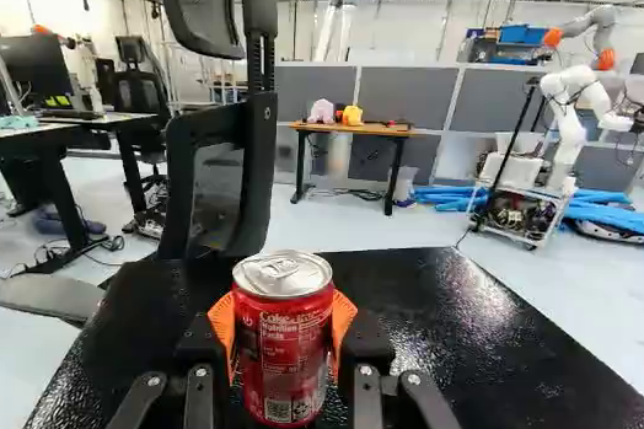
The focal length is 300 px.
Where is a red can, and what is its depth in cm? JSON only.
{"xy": [283, 338], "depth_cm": 15.7}
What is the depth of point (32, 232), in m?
2.196
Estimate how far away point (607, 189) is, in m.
2.623
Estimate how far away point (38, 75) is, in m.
1.772
